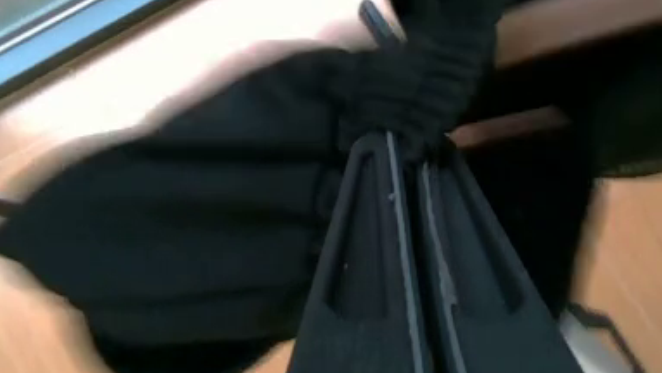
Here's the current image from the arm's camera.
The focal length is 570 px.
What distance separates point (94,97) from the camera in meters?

1.31

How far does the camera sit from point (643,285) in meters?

1.28

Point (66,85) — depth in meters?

1.31

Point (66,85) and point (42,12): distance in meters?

0.17

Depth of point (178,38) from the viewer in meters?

1.35

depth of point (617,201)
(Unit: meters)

1.32

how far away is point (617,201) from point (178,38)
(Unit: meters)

1.12

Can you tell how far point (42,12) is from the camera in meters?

1.28

